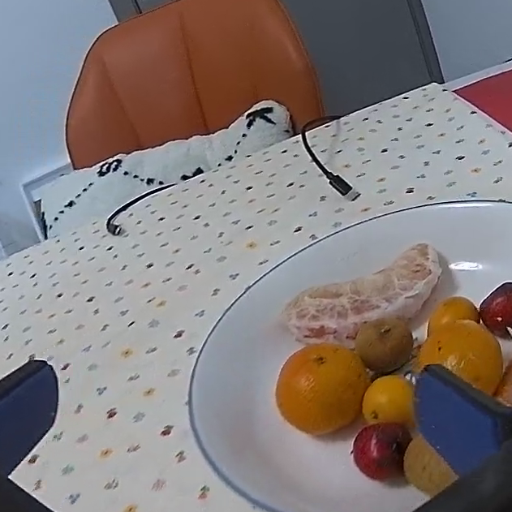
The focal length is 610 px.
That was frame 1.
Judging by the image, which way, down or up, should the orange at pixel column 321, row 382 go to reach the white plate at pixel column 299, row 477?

Down

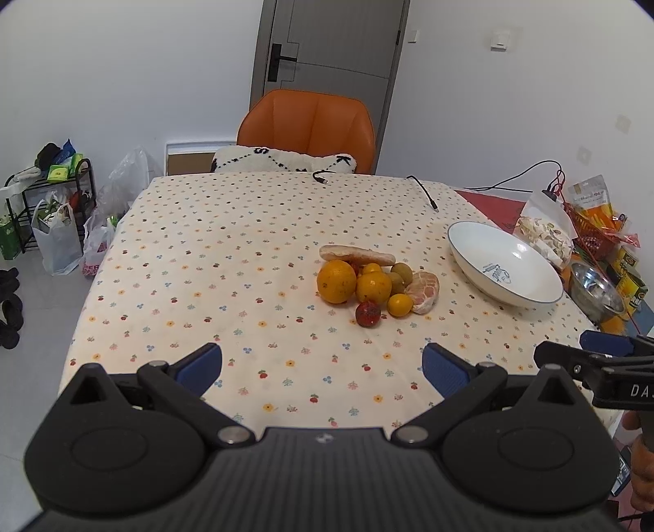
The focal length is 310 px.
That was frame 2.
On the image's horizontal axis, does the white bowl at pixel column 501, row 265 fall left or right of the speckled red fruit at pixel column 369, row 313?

Right

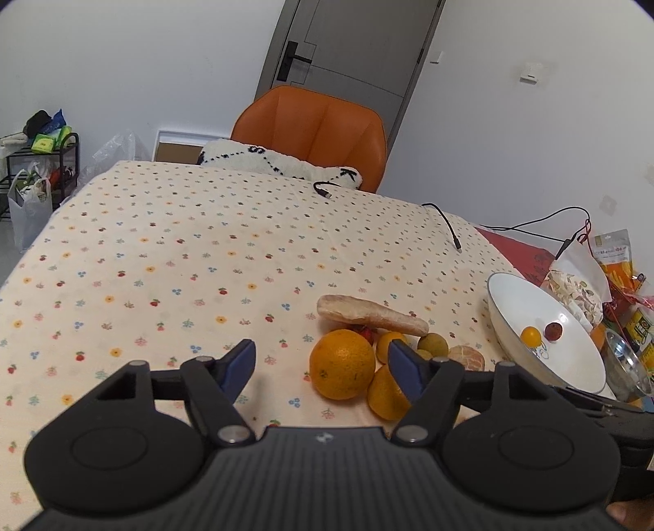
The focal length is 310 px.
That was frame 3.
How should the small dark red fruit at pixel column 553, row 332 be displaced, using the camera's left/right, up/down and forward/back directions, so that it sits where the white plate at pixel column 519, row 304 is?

Left: 3.7 cm / up: 3.5 cm / forward: 3.9 cm

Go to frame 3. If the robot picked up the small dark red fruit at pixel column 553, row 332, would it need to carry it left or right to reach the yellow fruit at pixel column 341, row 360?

Left

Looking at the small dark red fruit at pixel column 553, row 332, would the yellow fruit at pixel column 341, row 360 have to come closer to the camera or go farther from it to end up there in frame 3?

Farther

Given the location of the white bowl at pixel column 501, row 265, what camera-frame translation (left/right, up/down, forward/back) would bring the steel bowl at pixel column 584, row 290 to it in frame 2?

Left: 13.3 cm / up: 4.2 cm / forward: 8.2 cm

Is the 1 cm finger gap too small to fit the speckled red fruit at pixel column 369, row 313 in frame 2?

Yes

